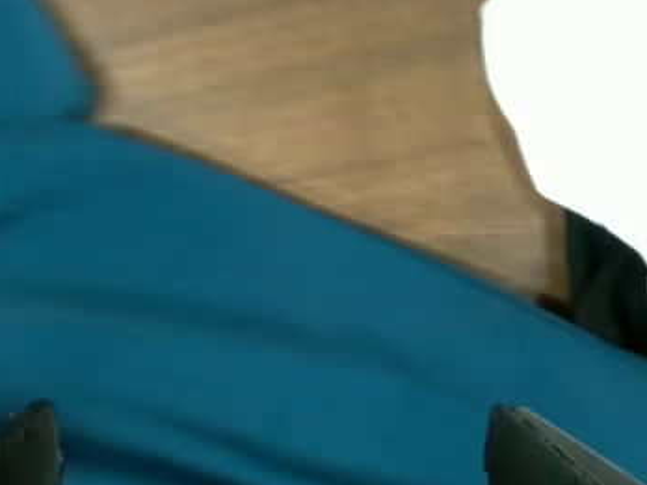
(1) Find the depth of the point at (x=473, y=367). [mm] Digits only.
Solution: 322
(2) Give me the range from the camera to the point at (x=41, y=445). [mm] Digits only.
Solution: 86
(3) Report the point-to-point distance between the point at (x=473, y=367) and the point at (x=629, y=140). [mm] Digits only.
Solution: 144
